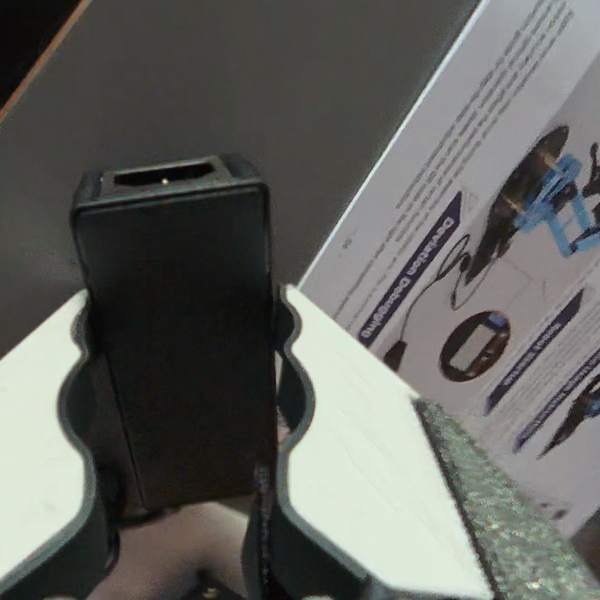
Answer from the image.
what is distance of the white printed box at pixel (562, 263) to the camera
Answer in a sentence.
The white printed box at pixel (562, 263) has a depth from the camera of 0.235 m.
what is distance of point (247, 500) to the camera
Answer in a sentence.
Point (247, 500) has a depth from the camera of 0.206 m.
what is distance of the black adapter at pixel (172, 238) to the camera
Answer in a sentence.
The black adapter at pixel (172, 238) has a depth from the camera of 0.115 m.
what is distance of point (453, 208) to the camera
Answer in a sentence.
Point (453, 208) has a depth from the camera of 0.196 m.
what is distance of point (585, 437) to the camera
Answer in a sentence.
Point (585, 437) has a depth from the camera of 0.306 m.
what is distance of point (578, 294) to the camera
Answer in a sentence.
Point (578, 294) has a depth from the camera of 0.249 m.
